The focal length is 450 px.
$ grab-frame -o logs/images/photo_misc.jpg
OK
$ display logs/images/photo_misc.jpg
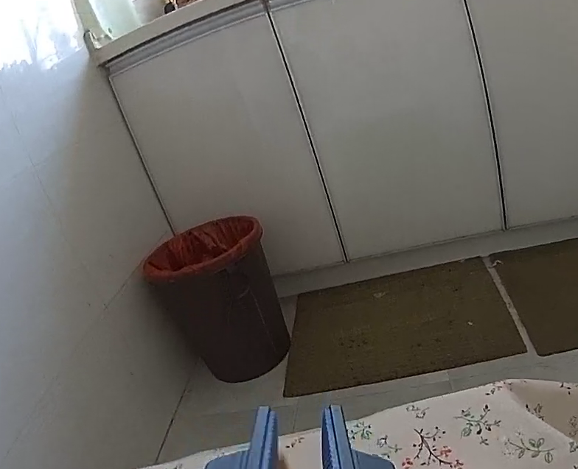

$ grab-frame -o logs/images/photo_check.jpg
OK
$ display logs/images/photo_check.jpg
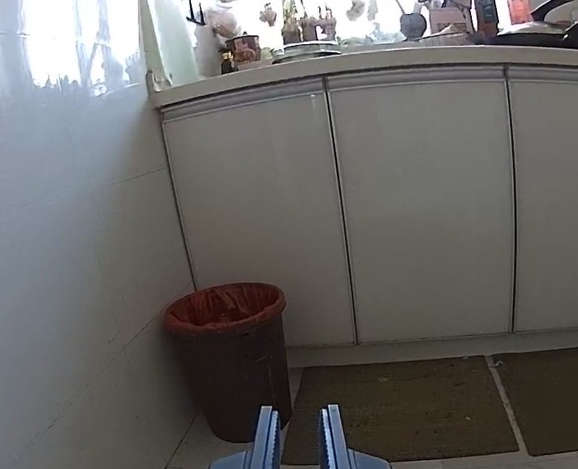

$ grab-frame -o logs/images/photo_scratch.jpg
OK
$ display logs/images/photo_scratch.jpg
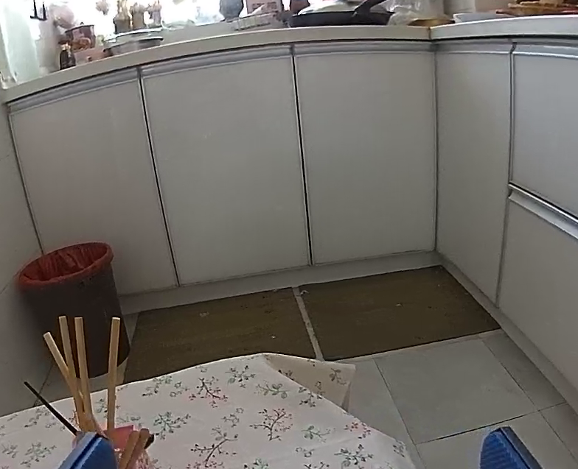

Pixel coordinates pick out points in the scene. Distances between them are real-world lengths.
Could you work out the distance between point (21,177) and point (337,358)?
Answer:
101 cm
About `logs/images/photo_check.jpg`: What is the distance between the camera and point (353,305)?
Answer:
109 cm
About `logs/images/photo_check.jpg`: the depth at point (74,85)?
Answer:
74 cm
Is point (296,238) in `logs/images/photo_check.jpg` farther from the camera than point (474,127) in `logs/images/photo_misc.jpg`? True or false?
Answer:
True
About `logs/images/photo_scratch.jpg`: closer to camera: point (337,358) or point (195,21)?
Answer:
Point (337,358)
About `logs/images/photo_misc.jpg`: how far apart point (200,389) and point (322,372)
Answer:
29 cm
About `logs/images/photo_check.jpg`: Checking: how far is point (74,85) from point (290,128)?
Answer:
47 cm
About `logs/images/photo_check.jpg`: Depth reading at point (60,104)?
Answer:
70 cm
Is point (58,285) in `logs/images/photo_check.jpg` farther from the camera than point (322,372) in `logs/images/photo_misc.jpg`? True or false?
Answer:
False
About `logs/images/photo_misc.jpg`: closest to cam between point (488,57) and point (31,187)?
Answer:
Point (31,187)
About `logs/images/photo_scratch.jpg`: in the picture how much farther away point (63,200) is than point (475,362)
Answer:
19 cm
